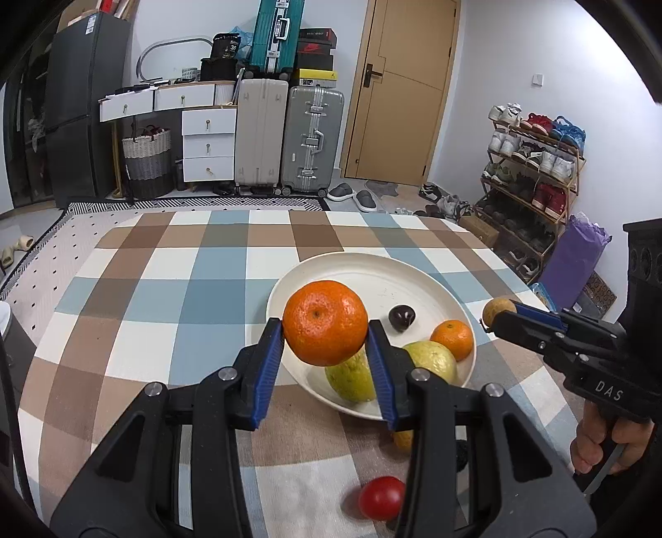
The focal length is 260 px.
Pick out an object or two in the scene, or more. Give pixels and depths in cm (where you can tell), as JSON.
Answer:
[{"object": "red tomato", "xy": [381, 498]}, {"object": "cream bowl", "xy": [364, 275], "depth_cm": 29.4}, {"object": "checked cloth", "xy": [165, 289], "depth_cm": 23.4}, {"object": "shoe rack", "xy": [533, 165], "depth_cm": 97.5}, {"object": "dark fruit", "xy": [402, 317], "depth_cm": 22.4}]

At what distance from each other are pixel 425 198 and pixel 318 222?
6.328ft

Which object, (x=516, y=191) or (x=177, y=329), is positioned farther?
(x=516, y=191)

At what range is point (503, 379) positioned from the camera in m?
0.194

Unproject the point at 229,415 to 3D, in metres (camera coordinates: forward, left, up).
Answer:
(0.063, 0.029, -0.047)

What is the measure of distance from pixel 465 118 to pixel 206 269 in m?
2.364

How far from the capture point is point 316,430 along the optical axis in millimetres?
151

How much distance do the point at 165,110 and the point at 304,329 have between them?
1605 mm

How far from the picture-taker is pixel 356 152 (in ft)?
6.668

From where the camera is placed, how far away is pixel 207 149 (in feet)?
4.304

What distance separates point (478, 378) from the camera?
196mm

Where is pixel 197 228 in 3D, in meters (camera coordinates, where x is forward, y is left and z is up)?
(0.341, 0.186, 0.047)

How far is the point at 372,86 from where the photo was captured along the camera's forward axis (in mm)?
1694

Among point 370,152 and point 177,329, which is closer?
point 177,329

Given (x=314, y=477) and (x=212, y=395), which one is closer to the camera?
(x=212, y=395)

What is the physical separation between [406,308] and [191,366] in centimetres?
19.8

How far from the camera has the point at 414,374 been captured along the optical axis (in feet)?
0.254

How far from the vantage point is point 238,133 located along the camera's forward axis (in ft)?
4.299
